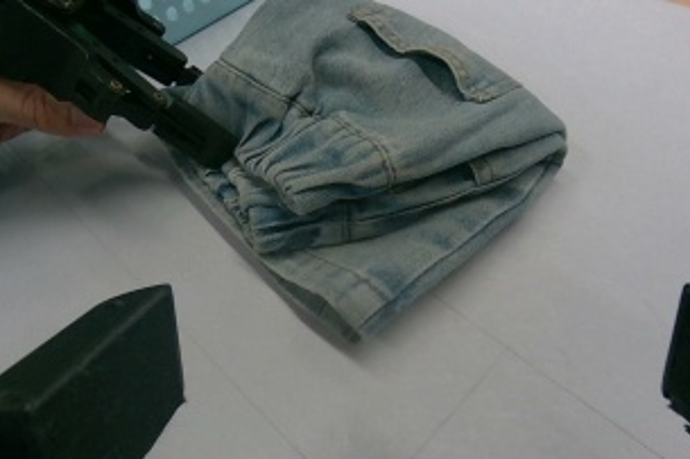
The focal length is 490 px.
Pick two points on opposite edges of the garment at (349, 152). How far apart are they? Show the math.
Physical size ~ 14.8 cm
Edges: (255, 252), (454, 41)
Apparent size = sqrt((454 - 255)**2 + (252 - 41)**2) = 290 px
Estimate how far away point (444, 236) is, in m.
0.217
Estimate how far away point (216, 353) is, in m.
0.227
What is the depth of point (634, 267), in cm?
23.4
